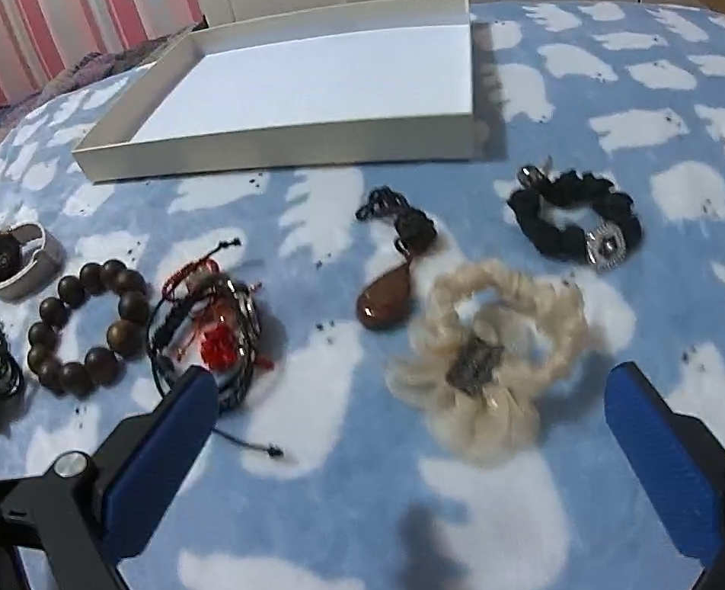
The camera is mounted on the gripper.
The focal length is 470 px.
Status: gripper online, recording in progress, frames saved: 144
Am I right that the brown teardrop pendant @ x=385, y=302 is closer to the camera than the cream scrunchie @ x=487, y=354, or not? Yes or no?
no
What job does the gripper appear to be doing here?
Sorting accessories, perhaps into the box
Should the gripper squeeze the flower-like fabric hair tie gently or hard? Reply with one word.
Gently
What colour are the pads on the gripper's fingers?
Dark blue
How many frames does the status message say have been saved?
144 frames
